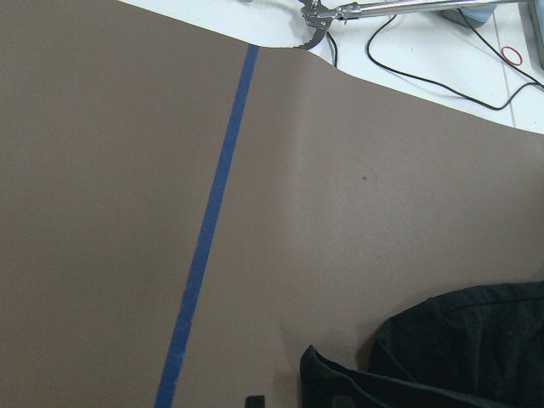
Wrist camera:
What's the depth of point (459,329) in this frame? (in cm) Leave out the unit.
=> 29.8
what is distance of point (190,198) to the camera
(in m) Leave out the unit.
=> 0.295
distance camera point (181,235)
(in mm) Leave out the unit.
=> 281
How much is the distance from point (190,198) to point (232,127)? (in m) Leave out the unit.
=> 0.075
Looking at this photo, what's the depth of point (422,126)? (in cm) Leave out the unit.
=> 39.0
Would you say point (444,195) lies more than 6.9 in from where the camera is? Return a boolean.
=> True
